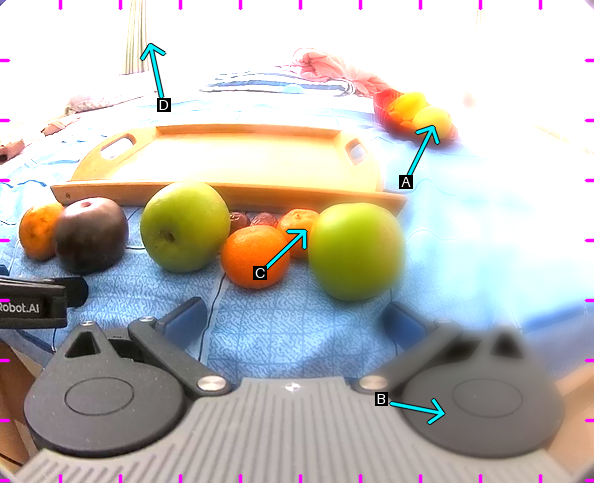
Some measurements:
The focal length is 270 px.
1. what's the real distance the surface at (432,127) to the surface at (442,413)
about 58.0 cm
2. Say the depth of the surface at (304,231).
about 18.1 cm
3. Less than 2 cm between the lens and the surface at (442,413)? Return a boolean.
false
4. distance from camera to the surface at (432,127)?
about 49.1 cm
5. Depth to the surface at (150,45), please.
about 132.4 cm
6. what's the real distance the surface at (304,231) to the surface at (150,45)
about 194.9 cm
